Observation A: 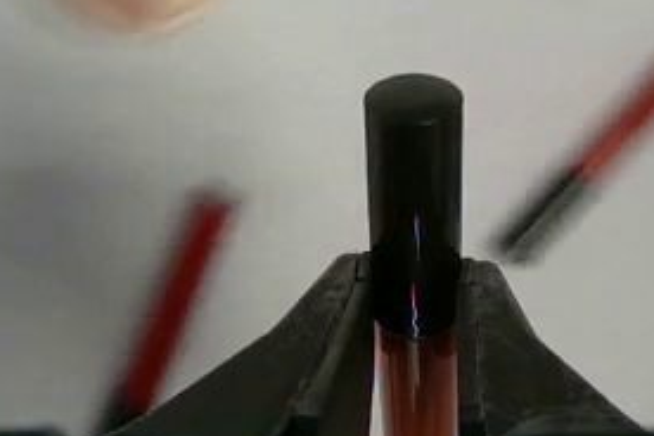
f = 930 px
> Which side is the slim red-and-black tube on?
right
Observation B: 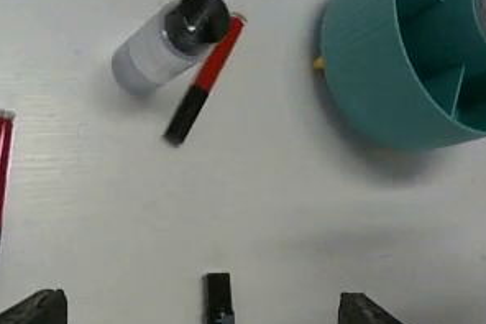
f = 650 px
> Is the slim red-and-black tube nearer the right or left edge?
left
